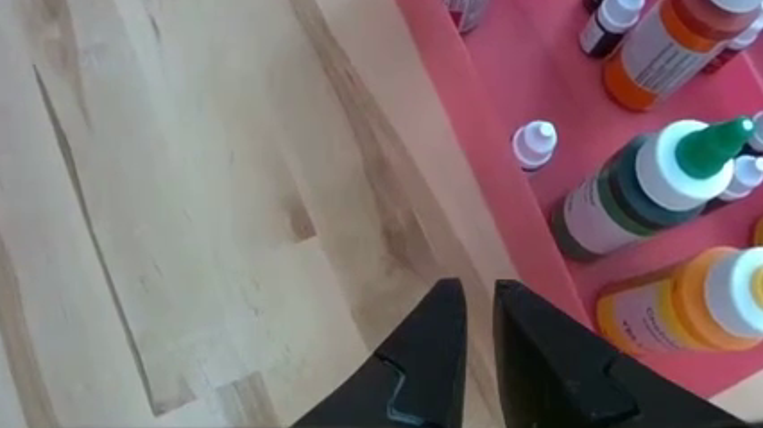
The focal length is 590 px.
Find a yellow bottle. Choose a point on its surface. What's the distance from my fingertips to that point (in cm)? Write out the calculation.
Where the fingertips would meet: at (490, 311), depth ≈ 10.9 cm
Yellow bottle: at (733, 298), depth ≈ 17.6 cm
Ahead = object depth − fingertip depth = 17.6 − 10.9 = 6.7 cm
Right of the fingertips ≈ 8.0 cm
Down from the fingertips ≈ 0.7 cm
Distance = √(ahead² + right² + down²) = √(6.7² + 8.0² + 0.7²) = 10.5 cm
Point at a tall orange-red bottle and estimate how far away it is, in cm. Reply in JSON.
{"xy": [706, 11], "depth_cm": 22.1}
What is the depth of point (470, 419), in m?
0.25
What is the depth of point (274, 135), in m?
0.27
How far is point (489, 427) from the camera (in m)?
0.25
